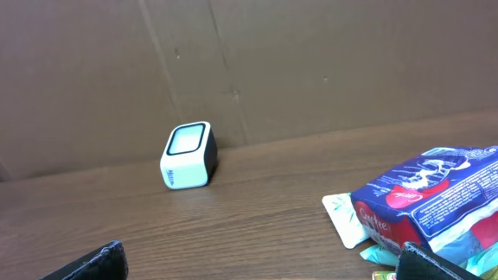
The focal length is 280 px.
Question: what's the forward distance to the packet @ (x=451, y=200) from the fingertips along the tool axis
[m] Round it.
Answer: That'd be 0.10 meters.

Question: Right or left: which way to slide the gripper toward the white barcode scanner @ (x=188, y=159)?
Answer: Going by the photo, left.

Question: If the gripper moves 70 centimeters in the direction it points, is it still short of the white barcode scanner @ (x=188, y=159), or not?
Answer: no

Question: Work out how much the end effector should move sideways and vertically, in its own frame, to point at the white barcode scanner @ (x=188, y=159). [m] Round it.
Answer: It's 0.13 meters to the left and 0.15 meters down in the gripper's frame.

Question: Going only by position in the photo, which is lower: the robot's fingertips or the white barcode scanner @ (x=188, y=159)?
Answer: In the photo, the robot's fingertips appear lower than the white barcode scanner @ (x=188, y=159).

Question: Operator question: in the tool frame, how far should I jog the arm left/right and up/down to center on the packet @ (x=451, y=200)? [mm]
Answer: The sideways and vertical offset from the gripper's axis to the packet @ (x=451, y=200) is 136 millimeters to the right and 41 millimeters down.

